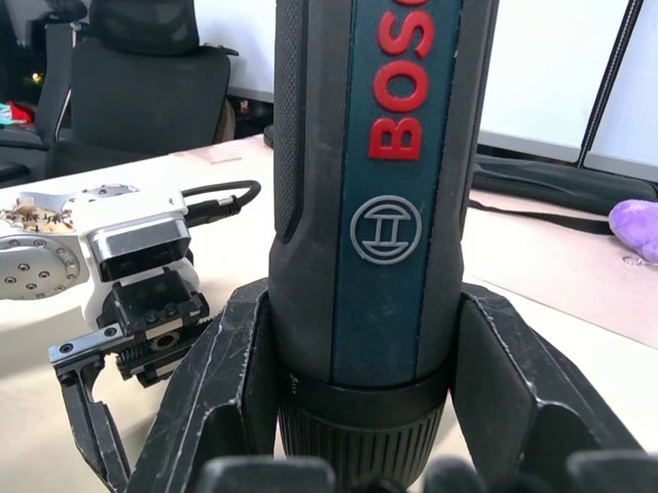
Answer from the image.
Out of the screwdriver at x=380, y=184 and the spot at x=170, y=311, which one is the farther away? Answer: the spot at x=170, y=311
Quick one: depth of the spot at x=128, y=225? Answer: ~0.160 metres
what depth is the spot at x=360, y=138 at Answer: ~0.063 metres
